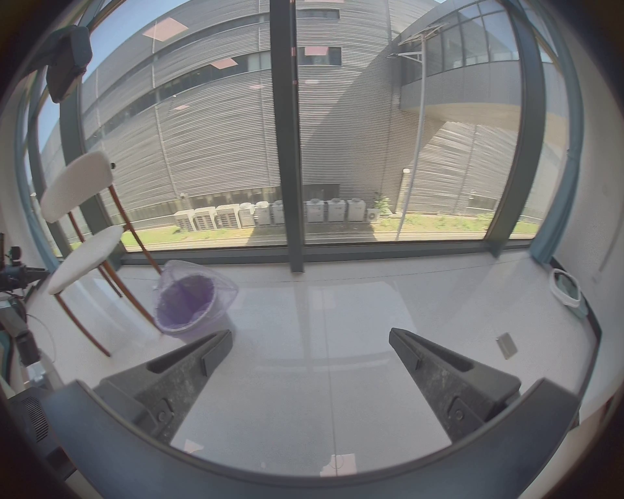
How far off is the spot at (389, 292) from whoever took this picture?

It's about 28.1 inches away.

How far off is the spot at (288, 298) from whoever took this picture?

It's about 27.9 inches away.

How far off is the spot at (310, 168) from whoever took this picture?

It's about 27.2 inches away.

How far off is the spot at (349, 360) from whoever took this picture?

It's about 19.5 inches away.

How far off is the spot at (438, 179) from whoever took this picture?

It's about 27.6 inches away.

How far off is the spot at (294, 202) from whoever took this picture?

It's about 24.1 inches away.

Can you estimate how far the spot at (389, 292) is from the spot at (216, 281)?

About 27.6 inches.

